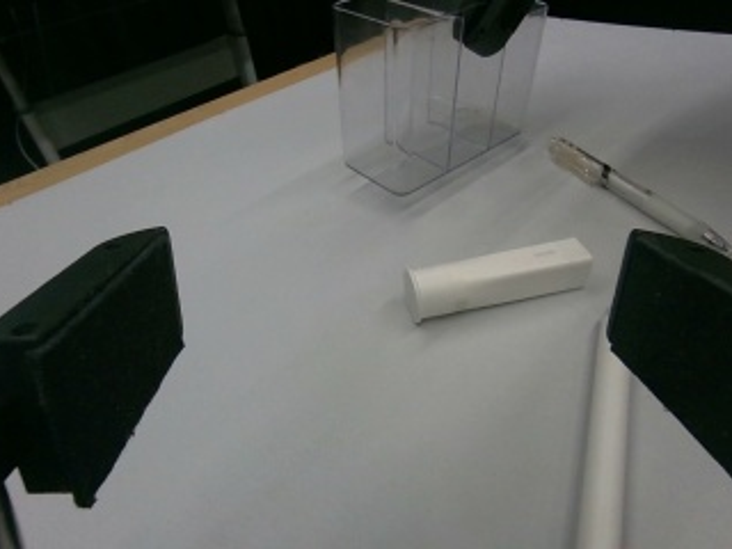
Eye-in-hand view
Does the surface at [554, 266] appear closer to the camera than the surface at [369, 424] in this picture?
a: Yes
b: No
b
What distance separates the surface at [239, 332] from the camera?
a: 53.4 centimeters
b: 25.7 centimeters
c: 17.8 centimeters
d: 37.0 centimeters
b
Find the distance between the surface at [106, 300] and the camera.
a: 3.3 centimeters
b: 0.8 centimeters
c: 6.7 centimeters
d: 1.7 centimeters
c
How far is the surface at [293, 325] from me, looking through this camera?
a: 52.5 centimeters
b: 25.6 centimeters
b
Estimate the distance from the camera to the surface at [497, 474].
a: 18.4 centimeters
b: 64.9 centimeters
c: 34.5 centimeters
a
